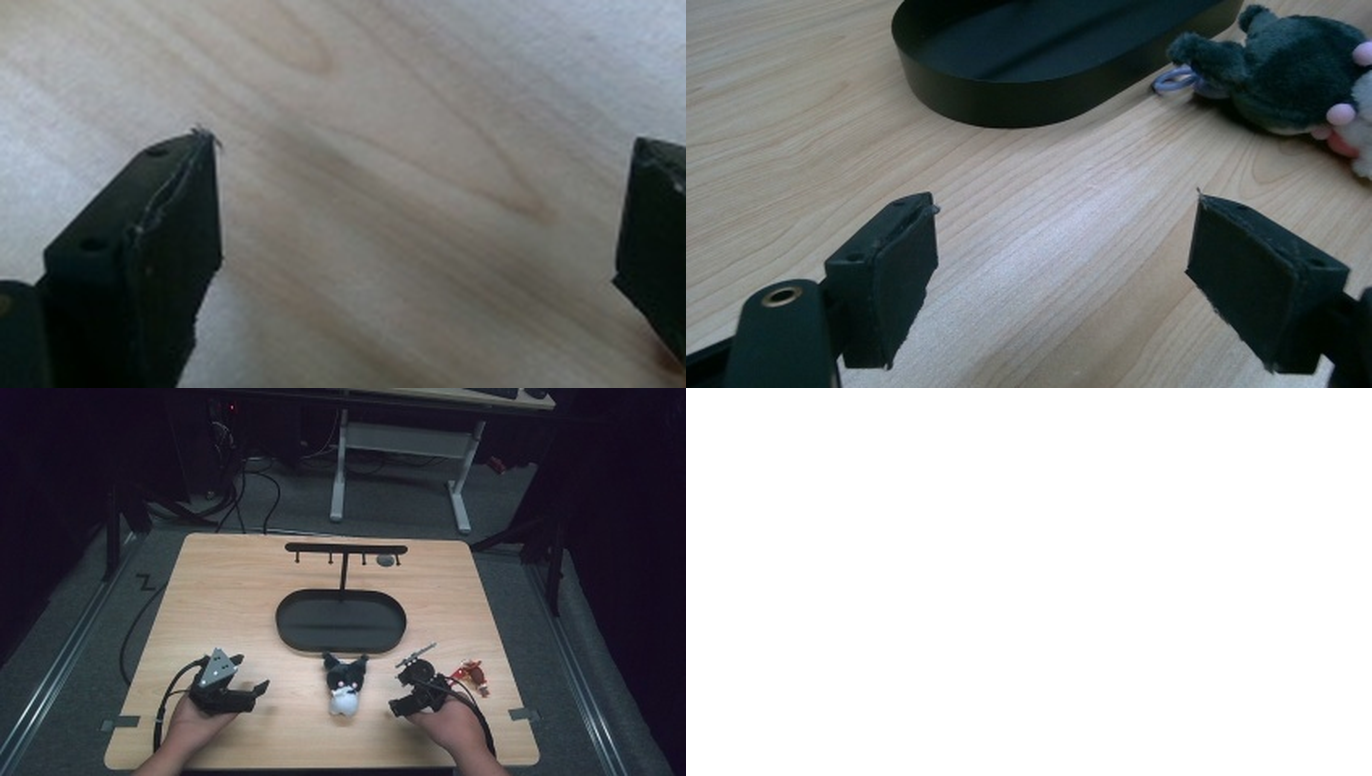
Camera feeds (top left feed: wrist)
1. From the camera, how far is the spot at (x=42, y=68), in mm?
121 millimeters
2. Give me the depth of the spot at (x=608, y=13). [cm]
11.7 centimeters
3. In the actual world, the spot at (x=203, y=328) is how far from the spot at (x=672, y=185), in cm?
8.6 centimeters
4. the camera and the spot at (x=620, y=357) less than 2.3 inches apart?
nope
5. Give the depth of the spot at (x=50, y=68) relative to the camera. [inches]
4.8 inches
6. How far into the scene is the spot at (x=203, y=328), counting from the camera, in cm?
12.4 centimeters
